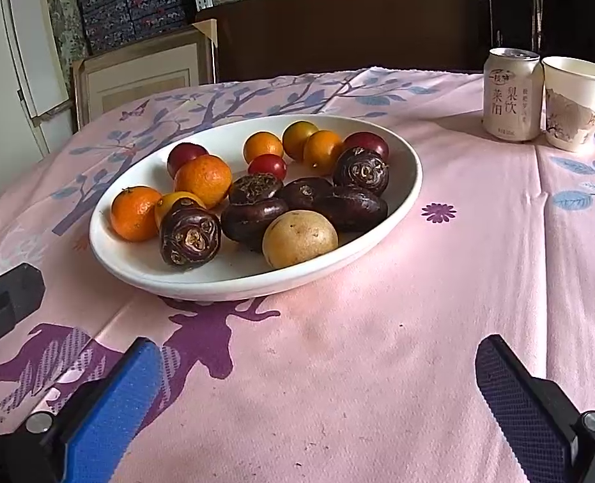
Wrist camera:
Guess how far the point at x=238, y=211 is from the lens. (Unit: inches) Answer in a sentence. From the viewpoint of this photo, the point at x=238, y=211 is 9.5 in away.
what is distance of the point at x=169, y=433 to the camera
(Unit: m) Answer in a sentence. From the viewpoint of this photo, the point at x=169, y=433 is 0.170 m away.
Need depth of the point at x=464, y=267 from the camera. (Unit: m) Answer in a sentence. The point at x=464, y=267 is at a depth of 0.227 m.
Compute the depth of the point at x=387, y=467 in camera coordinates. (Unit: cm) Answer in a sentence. Looking through the camera, the point at x=387, y=467 is about 14.2 cm away.
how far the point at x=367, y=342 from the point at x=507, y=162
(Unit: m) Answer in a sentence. A string stretched from the point at x=367, y=342 to the point at x=507, y=162 would measure 0.229 m.
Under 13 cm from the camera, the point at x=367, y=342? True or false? false
